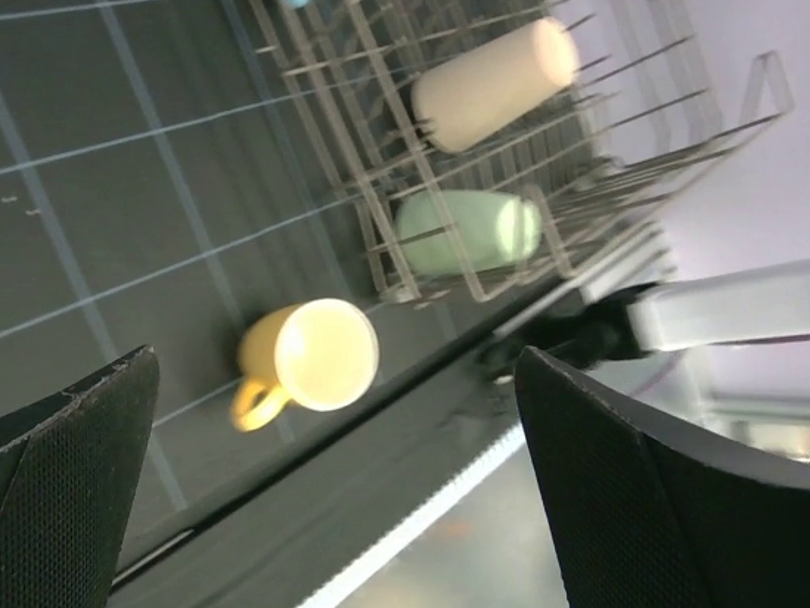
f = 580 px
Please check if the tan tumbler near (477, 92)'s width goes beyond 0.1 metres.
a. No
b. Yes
a
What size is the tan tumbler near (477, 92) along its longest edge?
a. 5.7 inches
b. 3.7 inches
a
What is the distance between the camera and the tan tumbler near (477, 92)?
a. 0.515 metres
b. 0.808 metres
a
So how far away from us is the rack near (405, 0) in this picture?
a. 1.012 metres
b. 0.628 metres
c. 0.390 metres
b
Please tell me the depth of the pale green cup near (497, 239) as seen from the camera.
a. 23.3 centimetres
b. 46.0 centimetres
b
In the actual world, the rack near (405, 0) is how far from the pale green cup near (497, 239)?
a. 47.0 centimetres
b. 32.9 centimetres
b
